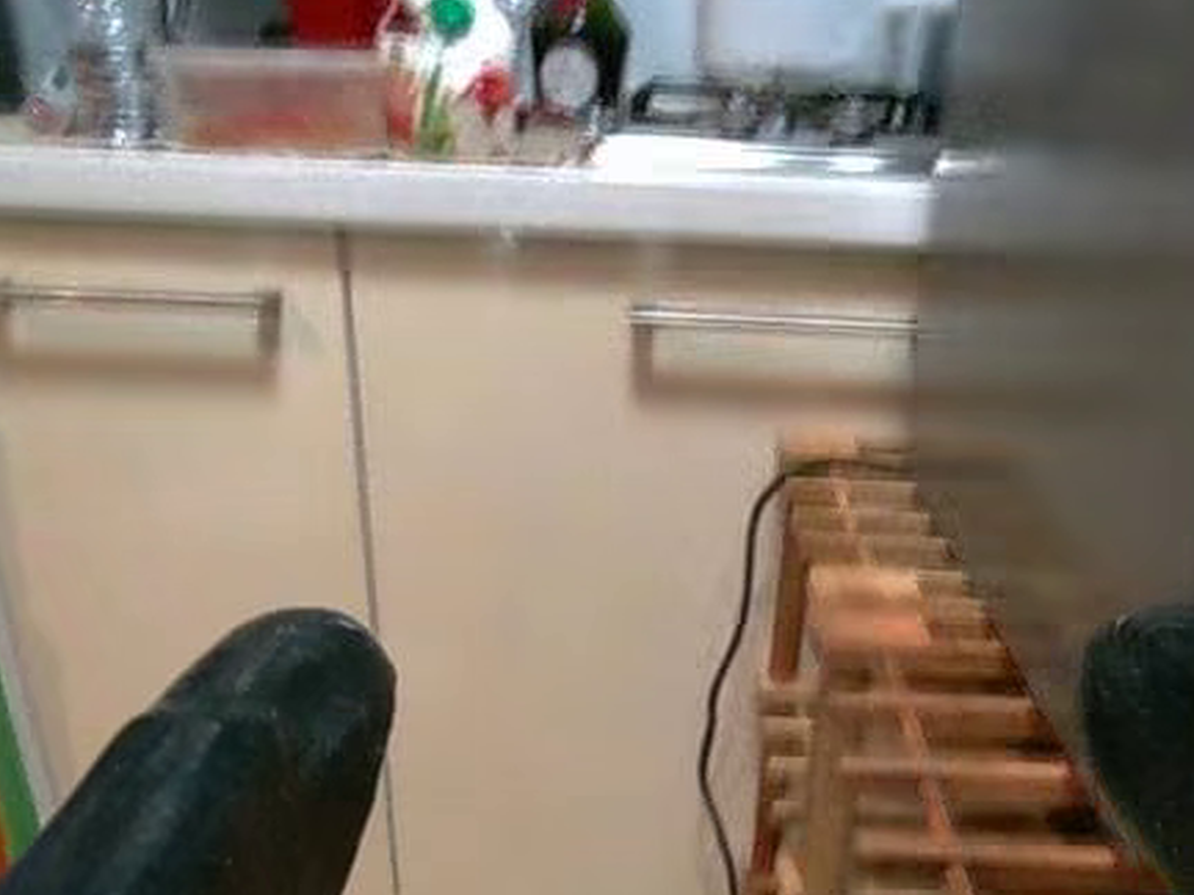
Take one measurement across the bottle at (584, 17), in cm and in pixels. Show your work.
Real size ≈ 8.4 cm
Endpoints: (534, 17), (623, 17)
Size in the image = 623 - 534 = 89 px
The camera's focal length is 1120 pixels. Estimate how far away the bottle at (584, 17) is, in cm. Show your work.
Depth = focal length · real size / size in the image = 1120 · 8.4 / 89 = 105.7 cm
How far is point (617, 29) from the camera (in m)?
1.064
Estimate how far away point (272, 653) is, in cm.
8.6
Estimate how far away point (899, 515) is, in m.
0.651
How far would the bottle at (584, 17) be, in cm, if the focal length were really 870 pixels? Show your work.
Depth = focal length · real size / size in the image = 870 · 8.4 / 89 = 82.1 cm
